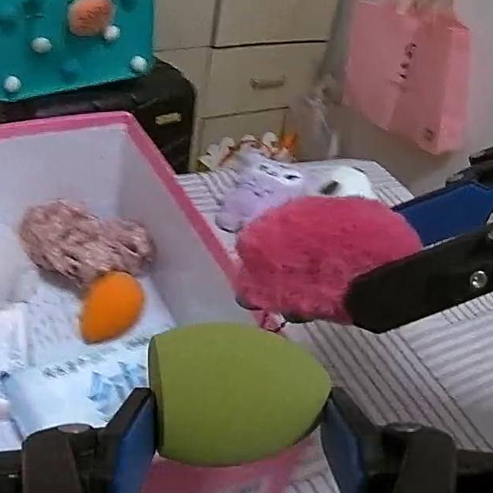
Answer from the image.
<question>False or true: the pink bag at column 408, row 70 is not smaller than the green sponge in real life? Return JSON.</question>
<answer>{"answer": "true"}</answer>
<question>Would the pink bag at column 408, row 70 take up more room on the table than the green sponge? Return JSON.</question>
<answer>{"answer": "yes"}</answer>
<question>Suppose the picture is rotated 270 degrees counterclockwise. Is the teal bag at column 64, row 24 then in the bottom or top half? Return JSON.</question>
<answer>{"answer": "top"}</answer>
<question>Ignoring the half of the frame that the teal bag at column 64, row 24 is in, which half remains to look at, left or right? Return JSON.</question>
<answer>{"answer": "right"}</answer>
